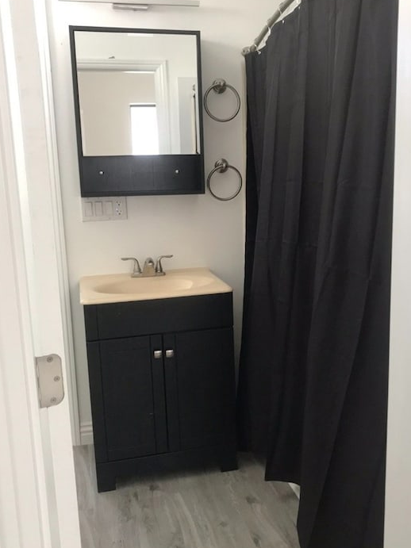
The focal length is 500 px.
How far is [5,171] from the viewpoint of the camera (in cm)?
60

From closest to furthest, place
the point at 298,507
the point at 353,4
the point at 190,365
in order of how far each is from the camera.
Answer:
1. the point at 353,4
2. the point at 298,507
3. the point at 190,365

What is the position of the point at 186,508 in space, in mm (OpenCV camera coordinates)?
(-75, 951, 2020)

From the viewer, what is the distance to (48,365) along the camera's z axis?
2.34 ft

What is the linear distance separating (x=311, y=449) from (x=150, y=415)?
0.80m

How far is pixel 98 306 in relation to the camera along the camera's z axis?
200 centimetres

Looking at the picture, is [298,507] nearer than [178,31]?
Yes

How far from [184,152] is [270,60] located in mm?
598

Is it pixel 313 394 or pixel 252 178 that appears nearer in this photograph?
pixel 313 394

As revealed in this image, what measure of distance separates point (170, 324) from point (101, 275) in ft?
1.79

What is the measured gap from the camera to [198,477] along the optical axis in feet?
7.35

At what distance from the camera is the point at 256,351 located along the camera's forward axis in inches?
86.8

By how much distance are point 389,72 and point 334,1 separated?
375 millimetres

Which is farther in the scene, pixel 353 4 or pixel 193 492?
pixel 193 492

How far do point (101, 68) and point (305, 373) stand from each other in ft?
5.20

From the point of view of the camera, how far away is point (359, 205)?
4.47 ft

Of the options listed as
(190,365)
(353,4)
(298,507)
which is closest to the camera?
(353,4)

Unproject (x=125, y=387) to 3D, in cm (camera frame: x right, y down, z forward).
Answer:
(-33, 47, 209)

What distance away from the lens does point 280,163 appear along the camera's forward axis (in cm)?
189

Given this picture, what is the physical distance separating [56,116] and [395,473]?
6.58 feet

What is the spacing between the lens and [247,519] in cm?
193

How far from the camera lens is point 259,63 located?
86.0 inches

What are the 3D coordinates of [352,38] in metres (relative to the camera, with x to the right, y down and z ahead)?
(0.40, -0.64, 1.35)
